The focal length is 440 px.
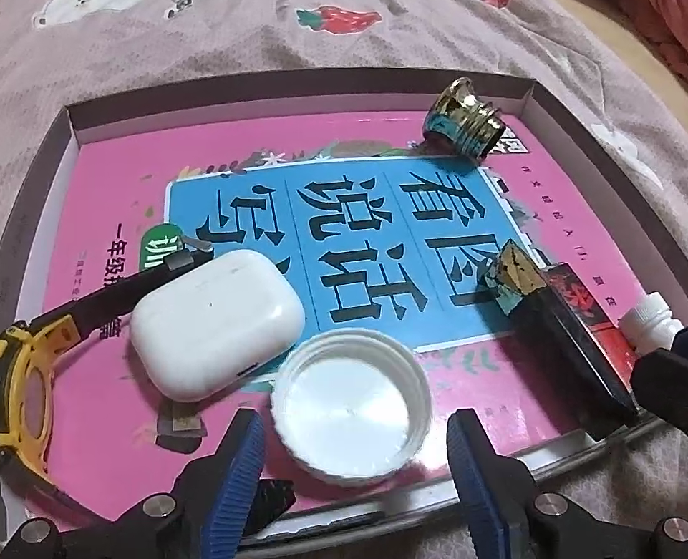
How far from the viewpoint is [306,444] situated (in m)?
0.129

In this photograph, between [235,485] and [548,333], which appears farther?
[548,333]

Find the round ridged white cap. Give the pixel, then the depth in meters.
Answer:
(351,406), 0.138 meters

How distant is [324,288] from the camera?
17.8cm

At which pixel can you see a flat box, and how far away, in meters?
(31, 187), 0.168 meters

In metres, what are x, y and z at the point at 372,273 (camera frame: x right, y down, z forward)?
(0.012, -0.003, 0.184)

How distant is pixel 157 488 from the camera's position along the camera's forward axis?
125mm

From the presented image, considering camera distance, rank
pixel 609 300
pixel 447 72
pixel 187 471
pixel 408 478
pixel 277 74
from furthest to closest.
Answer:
pixel 447 72 → pixel 277 74 → pixel 609 300 → pixel 408 478 → pixel 187 471

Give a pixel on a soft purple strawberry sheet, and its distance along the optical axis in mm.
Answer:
(239, 1), 334 mm

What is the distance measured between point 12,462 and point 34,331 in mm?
45

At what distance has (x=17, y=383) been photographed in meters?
0.104

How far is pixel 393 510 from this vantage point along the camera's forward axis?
0.124 metres

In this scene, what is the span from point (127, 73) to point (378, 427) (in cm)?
28.5

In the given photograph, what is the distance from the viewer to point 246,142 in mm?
231

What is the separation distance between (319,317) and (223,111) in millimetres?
146

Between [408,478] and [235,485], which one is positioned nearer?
[235,485]

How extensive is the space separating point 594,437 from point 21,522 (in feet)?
0.683

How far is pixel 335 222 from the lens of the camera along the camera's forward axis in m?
0.200

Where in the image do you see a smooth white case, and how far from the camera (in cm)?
(217, 330), 14.0 cm

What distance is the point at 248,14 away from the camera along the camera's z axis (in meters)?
0.317

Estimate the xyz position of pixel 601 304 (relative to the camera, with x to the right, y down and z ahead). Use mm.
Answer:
(124, 11, 187)
